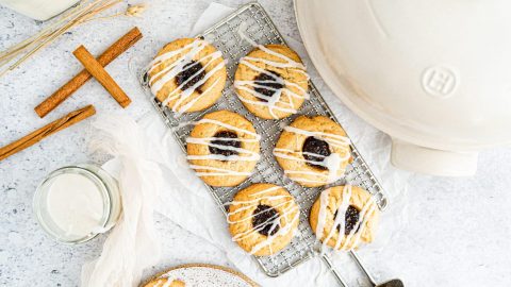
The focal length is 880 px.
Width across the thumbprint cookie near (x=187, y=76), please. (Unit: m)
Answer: 0.067
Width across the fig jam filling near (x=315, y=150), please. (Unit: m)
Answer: 0.022
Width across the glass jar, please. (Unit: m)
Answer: 0.074
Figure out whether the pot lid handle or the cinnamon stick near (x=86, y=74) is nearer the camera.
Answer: pot lid handle
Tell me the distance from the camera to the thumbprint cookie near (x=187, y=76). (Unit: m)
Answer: 0.751
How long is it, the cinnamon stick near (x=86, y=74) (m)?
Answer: 0.113
